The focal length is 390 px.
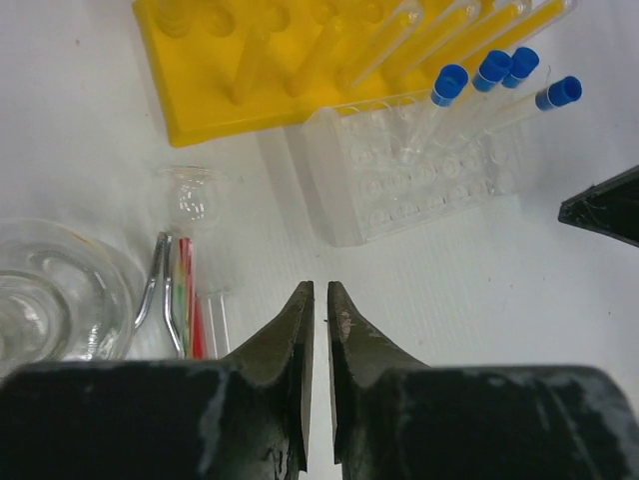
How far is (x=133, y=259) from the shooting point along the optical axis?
0.655ft

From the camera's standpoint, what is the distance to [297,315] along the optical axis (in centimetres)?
10.7

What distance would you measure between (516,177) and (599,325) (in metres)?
0.144

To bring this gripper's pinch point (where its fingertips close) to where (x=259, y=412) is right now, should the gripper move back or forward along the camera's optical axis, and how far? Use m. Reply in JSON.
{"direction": "back", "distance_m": 0.103}

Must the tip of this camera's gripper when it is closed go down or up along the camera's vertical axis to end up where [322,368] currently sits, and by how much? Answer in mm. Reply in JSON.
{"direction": "down", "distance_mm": 58}

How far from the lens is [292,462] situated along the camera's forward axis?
0.075 m

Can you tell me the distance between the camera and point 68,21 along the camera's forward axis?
0.194 meters

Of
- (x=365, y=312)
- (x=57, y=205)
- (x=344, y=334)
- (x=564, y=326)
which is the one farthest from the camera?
(x=564, y=326)

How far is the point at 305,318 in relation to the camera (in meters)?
0.107

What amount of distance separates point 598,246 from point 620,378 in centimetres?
11.2

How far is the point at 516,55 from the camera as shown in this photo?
186mm

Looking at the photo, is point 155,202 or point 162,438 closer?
point 162,438

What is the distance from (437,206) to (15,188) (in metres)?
0.238

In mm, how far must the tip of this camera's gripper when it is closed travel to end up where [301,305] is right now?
35

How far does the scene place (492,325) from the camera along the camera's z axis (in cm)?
27.7

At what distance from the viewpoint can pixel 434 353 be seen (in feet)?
0.851

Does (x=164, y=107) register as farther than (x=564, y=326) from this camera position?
No

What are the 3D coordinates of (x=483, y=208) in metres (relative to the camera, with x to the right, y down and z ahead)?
(0.113, -0.022, 0.278)

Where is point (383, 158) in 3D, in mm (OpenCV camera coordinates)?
(37, -52, 251)

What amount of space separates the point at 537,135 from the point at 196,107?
0.825ft

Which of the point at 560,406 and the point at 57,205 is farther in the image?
the point at 57,205

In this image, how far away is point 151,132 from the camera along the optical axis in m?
0.205

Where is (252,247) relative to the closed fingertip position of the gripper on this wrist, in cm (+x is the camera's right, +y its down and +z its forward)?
(-3.9, -1.4, 7.2)

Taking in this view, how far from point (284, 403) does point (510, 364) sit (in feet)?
0.900

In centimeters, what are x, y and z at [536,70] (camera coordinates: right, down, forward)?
(16.5, -13.2, 30.2)

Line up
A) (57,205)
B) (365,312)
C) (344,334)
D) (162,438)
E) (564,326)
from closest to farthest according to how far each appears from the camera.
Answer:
(162,438) < (344,334) < (57,205) < (365,312) < (564,326)

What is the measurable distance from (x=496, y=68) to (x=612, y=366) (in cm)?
27.8
